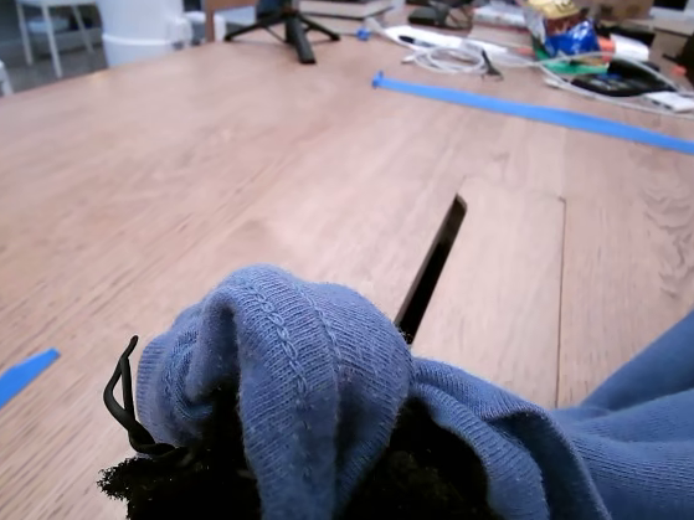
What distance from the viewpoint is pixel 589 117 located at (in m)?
0.50

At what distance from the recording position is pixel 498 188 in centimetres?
35.4

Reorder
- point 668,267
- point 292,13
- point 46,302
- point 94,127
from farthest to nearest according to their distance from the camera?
point 292,13 → point 94,127 → point 668,267 → point 46,302

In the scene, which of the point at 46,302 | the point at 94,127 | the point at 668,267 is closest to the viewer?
the point at 46,302

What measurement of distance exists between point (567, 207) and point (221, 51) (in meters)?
0.55

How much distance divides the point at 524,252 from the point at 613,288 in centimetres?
5.3

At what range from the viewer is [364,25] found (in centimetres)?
79.5

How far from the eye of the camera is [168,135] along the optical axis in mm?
385

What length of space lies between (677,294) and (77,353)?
0.33 metres

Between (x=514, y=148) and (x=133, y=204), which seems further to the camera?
(x=514, y=148)

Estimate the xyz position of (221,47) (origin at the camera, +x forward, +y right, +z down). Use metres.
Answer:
(0.667, -0.197, -0.334)

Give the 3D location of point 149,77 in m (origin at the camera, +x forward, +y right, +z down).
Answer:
(0.521, -0.244, -0.226)

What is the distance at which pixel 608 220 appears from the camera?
0.32 metres

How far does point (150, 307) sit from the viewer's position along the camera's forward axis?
215 millimetres

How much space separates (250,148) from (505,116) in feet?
0.97

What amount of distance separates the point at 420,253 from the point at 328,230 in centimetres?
6.2

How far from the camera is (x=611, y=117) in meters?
0.51

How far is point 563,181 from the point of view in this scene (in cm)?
37.0

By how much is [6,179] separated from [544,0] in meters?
0.74

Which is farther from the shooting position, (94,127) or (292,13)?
(292,13)

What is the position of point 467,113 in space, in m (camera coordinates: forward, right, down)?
(0.493, 0.136, -0.167)

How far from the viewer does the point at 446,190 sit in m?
0.34

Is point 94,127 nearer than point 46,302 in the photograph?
No
